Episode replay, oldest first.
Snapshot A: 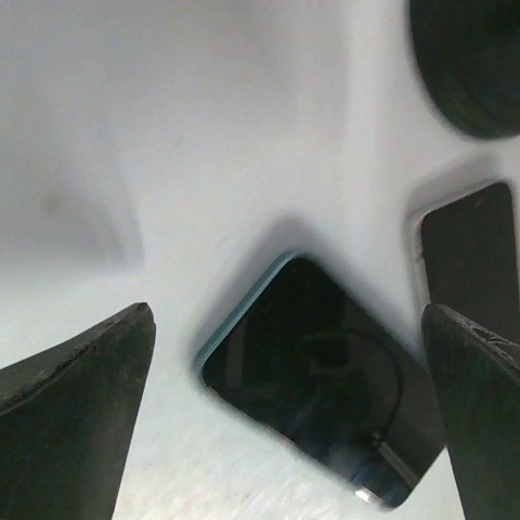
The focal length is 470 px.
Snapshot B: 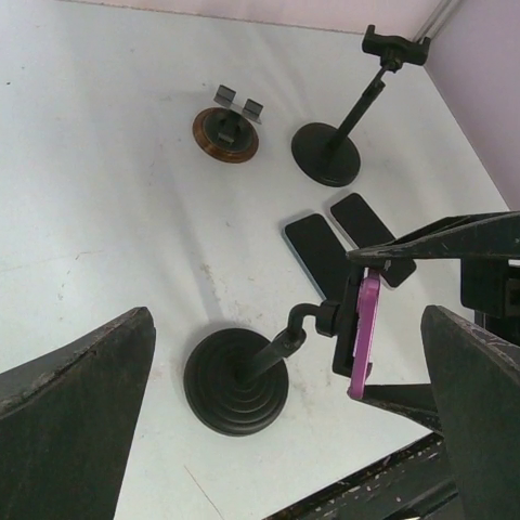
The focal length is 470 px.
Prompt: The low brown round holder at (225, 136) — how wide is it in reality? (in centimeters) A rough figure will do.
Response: 9 cm.

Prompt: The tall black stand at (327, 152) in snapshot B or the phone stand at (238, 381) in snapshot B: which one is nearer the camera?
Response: The phone stand.

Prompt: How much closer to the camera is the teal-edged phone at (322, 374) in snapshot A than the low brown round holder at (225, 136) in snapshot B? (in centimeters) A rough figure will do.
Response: 42 cm.

